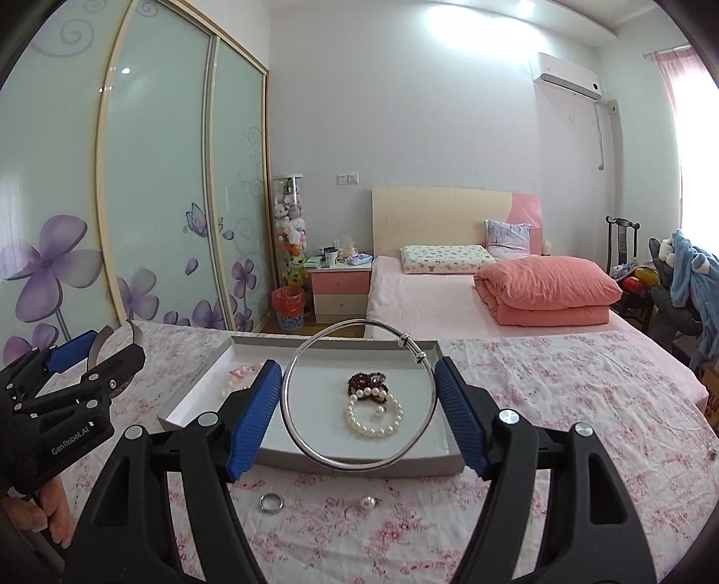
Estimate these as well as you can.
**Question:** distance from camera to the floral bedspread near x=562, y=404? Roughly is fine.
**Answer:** 26 centimetres.

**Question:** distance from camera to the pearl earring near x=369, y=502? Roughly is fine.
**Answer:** 18 centimetres.

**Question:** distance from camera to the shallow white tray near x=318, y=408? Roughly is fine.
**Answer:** 31 centimetres.

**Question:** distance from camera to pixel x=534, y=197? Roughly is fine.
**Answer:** 199 centimetres.

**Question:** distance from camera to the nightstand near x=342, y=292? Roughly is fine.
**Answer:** 209 centimetres.

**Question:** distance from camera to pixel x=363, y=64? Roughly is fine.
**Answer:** 180 centimetres.

